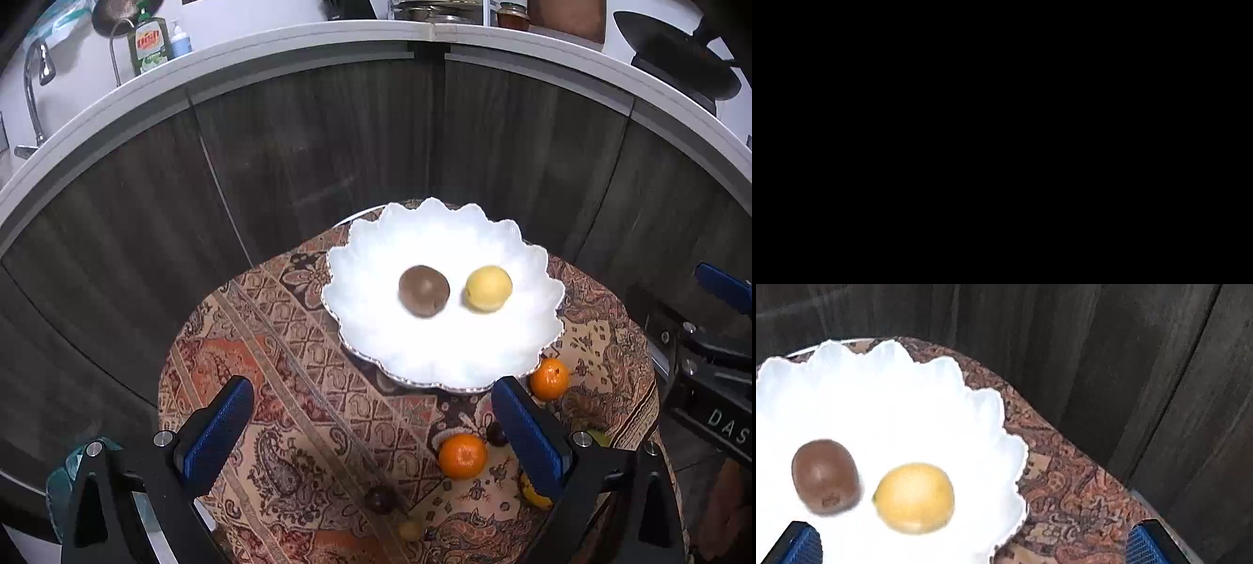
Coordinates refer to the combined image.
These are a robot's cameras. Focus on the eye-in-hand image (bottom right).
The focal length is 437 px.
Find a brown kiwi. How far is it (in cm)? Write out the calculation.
Position in the image: (824, 476)
Endpoints: (813, 440), (837, 513)
Apparent span = sqrt((837 - 813)**2 + (513 - 440)**2) = 77 px
Real span ~ 6.3 cm
Depth = focal length * real span / apparent span = 437 * 6.3 / 77 = 35.8 cm
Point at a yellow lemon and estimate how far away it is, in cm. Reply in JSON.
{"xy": [912, 497], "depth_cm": 33.0}
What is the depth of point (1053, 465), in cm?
41.9
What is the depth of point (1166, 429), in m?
0.401
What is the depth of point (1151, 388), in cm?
39.6
